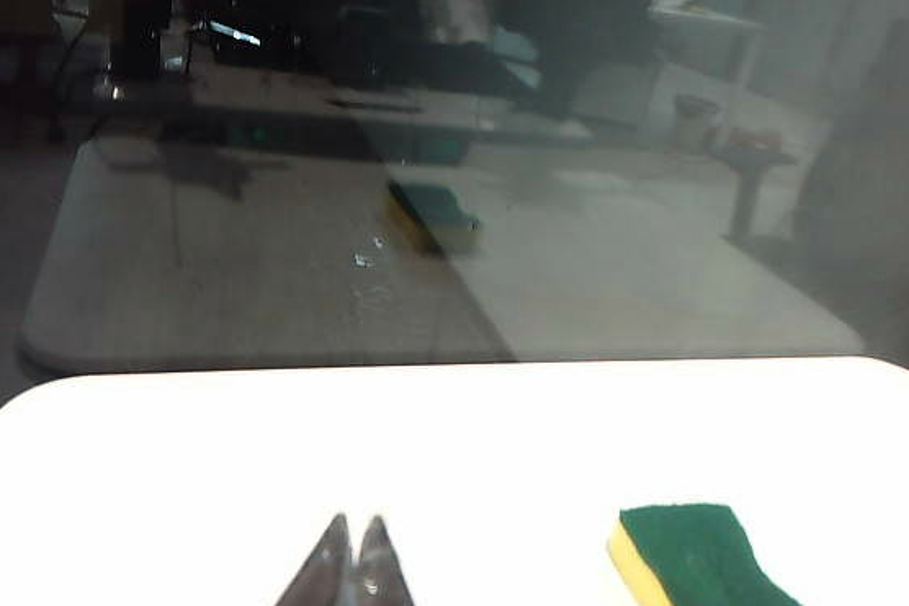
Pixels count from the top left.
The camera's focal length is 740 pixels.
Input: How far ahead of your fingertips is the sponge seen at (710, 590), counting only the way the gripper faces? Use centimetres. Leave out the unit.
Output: 16.8
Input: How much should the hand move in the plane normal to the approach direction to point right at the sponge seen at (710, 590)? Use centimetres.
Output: right by 14.1, then down by 23.6
